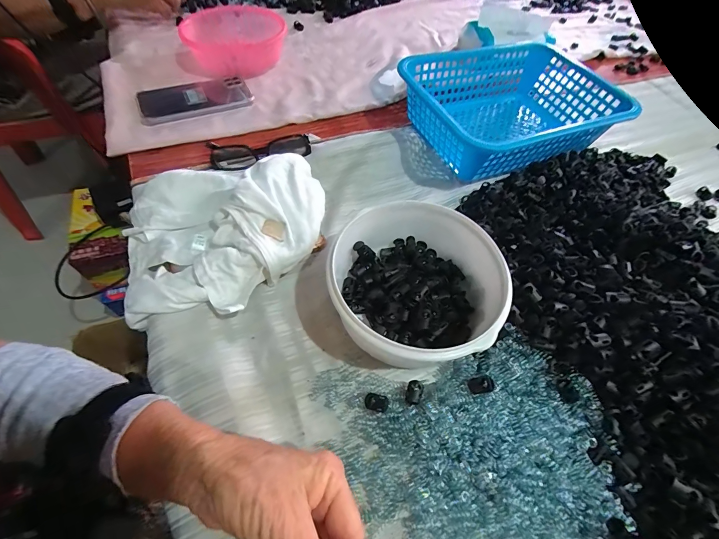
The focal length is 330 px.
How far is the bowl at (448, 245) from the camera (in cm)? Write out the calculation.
Edge pixels: (327, 284), (512, 285)
True size ≈ 18.2 cm
Size in the image = √((512 - 327)² + (285 - 284)²) = 185 px
Depth = focal length · true size / size in the image = 330 · 18.2 / 185 = 32.5 cm
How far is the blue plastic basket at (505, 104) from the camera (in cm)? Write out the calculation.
Edge pixels: (418, 134), (623, 89)
True size ≈ 32.0 cm
Size in the image = √((623 - 418)² + (134 - 89)²) = 210 px
Depth = focal length · true size / size in the image = 330 · 32.0 / 210 = 50.3 cm
